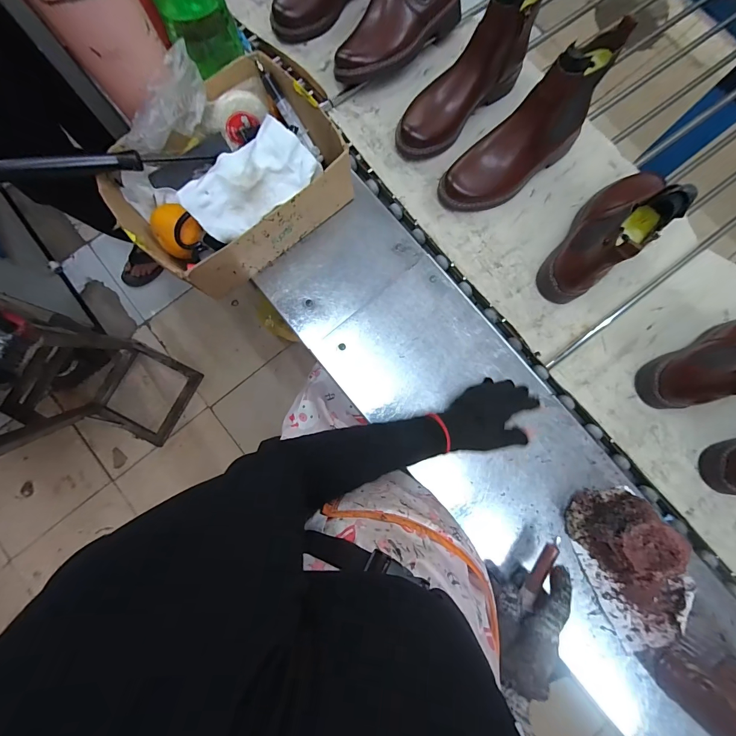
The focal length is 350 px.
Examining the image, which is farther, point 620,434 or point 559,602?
point 620,434

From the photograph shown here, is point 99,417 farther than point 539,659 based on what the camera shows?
Yes

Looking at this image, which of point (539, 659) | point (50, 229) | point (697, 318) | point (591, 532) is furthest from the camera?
point (50, 229)

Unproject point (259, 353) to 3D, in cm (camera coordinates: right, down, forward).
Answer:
(-37.9, -5.0, 124.2)

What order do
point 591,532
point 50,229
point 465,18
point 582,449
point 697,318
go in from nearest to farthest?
point 591,532 → point 582,449 → point 697,318 → point 465,18 → point 50,229

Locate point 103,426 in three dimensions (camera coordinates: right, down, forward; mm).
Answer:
(-868, 191, 1165)

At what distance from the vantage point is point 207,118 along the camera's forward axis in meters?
0.467

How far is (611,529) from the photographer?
1.351ft

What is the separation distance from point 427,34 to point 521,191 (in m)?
0.313

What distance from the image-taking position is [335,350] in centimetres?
51.6

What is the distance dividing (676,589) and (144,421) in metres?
1.349

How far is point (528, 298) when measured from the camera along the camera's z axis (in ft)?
1.825

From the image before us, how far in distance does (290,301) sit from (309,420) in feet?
0.594

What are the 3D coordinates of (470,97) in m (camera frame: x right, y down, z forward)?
(0.155, -0.410, 0.536)

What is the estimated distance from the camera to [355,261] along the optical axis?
53.9cm

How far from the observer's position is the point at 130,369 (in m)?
1.218

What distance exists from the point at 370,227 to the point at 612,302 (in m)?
0.397

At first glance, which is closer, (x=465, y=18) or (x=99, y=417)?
(x=465, y=18)

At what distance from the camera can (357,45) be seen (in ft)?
1.896

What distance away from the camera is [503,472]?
1.614 ft

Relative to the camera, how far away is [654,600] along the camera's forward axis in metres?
0.461

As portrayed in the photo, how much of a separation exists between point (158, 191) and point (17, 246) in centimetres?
93.0

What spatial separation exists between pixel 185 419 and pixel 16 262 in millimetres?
642
